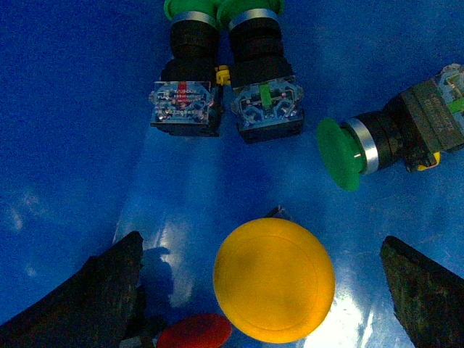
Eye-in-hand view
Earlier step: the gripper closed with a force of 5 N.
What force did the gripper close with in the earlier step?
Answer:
It closed with a force of 5 N.
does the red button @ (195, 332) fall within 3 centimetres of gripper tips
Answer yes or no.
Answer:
No
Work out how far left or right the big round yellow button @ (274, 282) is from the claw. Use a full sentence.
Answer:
Relative to the jaws, the side-to-side position of the big round yellow button @ (274, 282) is 0.4 centimetres right.
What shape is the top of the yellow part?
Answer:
Round, like a disc.
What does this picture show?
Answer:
Several push-button parts with coloured caps, including green, yellow and red ones, lie on a blue surface, with dark gripper fingers at the lower edges.
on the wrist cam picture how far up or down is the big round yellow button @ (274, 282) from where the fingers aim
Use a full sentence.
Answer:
The gripper's vertical error to the big round yellow button @ (274, 282), expressed in its own frame, is 0.2 centimetres down.
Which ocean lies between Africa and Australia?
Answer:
The Indian Ocean lies between Africa and Australia.
